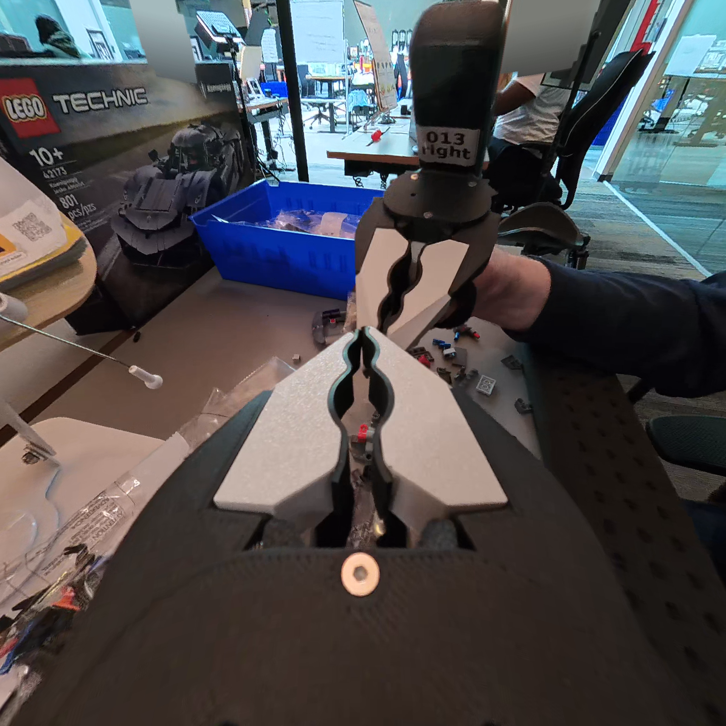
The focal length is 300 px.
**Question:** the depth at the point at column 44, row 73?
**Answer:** roughly 28.3 cm

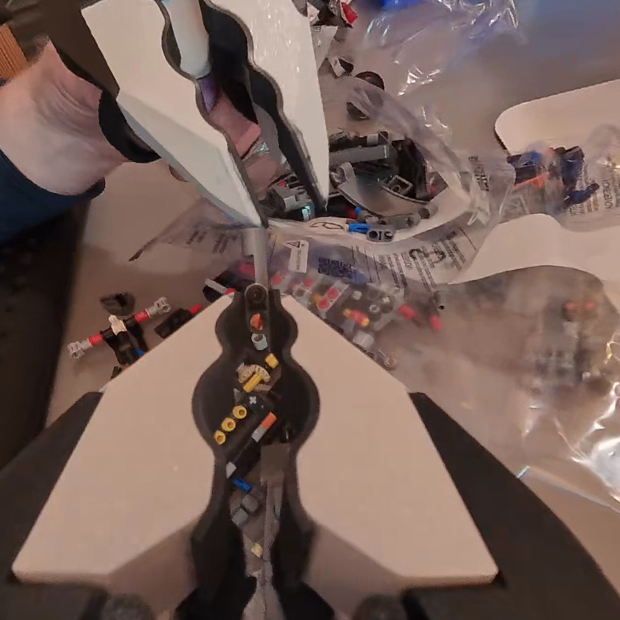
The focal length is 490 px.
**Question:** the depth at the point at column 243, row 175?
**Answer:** roughly 15.3 cm

